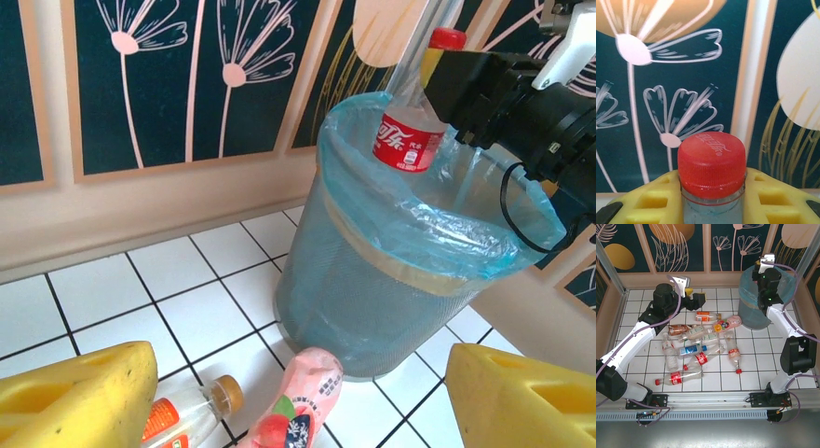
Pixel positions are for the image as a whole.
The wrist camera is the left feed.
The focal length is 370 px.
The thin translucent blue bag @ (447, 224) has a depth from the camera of 29.4 cm.
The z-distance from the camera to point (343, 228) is 34.3 cm.
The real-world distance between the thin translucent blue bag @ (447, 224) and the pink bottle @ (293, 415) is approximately 24.0 cm.
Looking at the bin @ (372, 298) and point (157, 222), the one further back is point (157, 222).
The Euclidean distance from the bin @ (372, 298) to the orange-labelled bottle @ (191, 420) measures 21.0 cm.
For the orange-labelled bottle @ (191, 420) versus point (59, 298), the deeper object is point (59, 298).
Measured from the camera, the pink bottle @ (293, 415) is 36.8 cm away.
